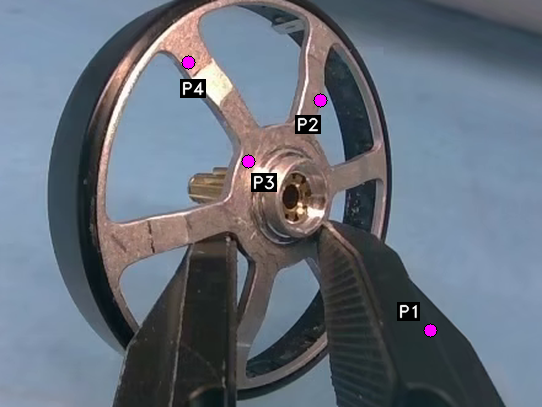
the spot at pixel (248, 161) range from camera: 9.6 centimeters
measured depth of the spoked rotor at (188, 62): 8.8 centimeters
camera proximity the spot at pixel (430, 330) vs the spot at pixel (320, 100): the spot at pixel (430, 330)
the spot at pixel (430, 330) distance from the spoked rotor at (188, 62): 6.0 centimeters
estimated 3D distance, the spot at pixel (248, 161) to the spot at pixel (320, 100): 2.4 centimeters
